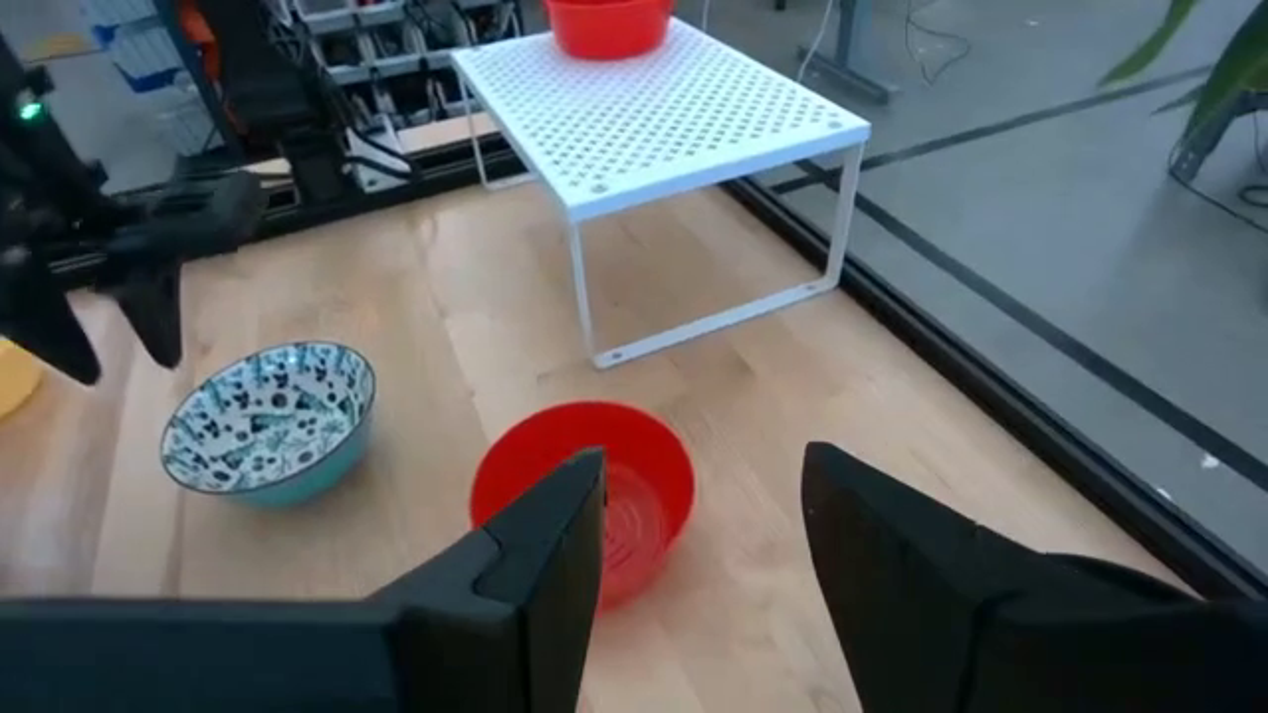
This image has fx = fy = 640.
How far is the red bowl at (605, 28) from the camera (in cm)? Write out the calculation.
Real size: about 10.0 cm
Edges: (551, 29), (666, 29)
Apparent size = 666 - 551 = 115 px
Depth = focal length * real size / apparent size = 640 * 10.0 / 115 = 55.7 cm
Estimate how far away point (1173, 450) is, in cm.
139.3
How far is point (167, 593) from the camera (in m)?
0.36
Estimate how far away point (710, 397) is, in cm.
44.2
